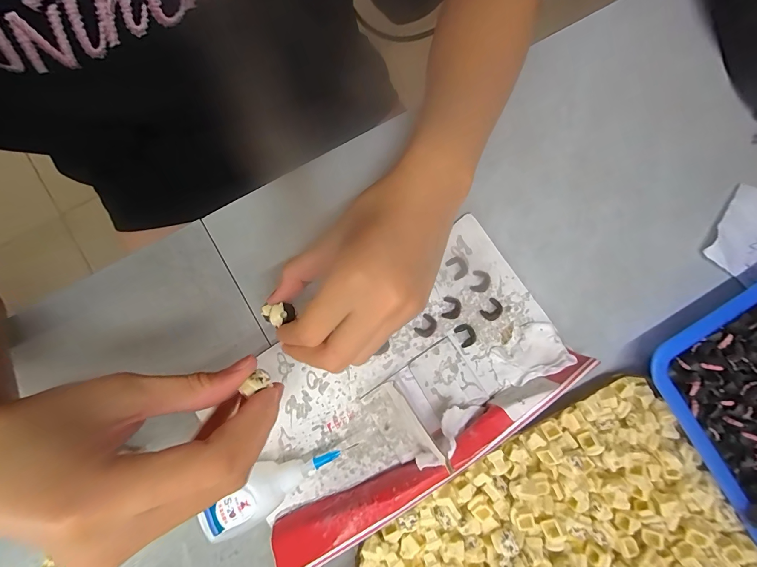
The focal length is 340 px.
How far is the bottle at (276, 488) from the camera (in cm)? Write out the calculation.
Opposite edges: (217, 542), (327, 451)
Real size ≈ 9.2 cm
Apparent size = sqrt((327 - 217)^2 + (542 - 451)^2) = 143 px
Distance = focal length * real size / apparent size = 340 * 9.2 / 143 = 21.9 cm
